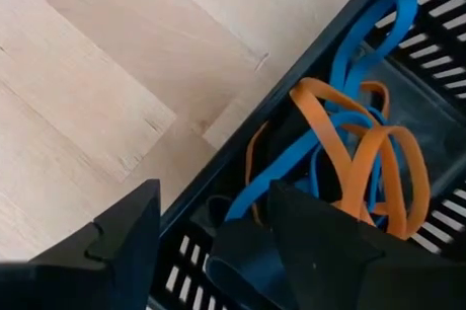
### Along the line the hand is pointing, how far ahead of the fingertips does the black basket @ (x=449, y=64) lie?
42 millimetres.

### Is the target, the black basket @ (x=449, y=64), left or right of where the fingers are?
Right.

